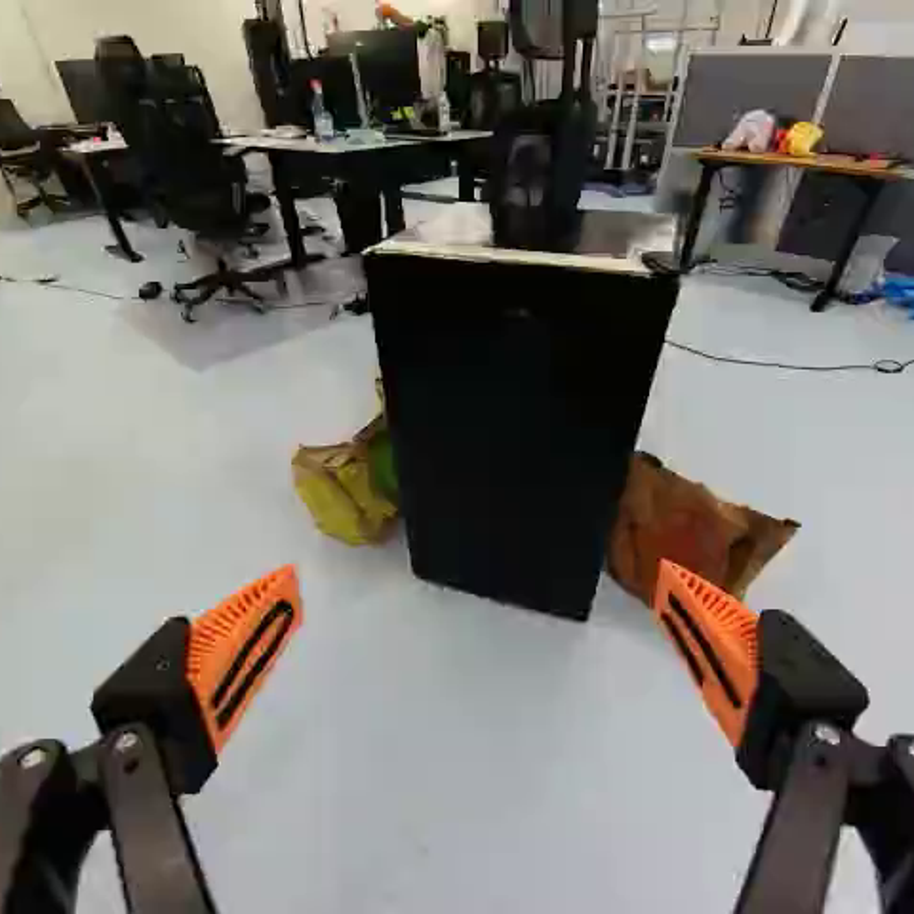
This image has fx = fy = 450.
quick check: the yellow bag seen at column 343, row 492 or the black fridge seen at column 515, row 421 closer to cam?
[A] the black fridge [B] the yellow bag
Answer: [A] the black fridge
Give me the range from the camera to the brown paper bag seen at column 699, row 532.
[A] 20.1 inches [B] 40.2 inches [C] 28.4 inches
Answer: [B] 40.2 inches
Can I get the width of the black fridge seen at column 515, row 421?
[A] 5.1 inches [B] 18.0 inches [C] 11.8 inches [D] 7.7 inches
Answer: [B] 18.0 inches
